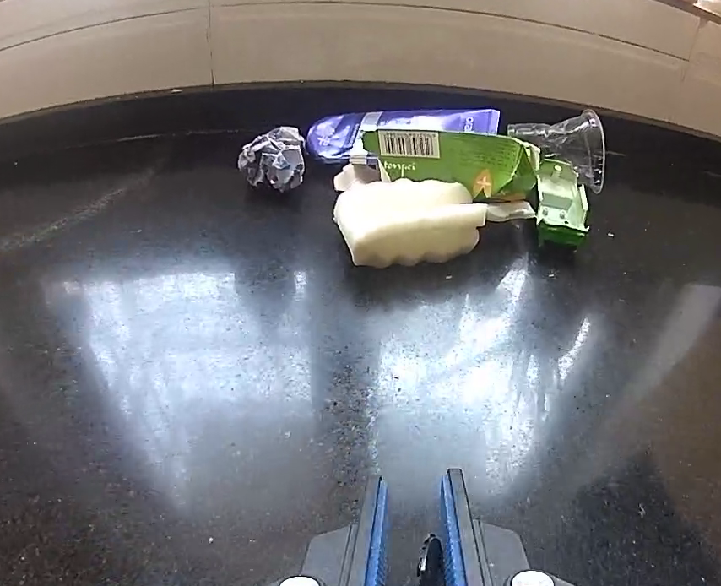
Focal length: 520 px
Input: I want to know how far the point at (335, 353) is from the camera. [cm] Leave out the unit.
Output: 24.7
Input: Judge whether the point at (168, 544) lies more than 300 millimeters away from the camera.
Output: No
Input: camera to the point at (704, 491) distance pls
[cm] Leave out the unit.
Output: 18.9
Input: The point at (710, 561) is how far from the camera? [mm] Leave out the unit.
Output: 162
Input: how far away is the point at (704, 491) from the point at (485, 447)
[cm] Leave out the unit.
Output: 11.0
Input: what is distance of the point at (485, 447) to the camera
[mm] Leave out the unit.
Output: 209
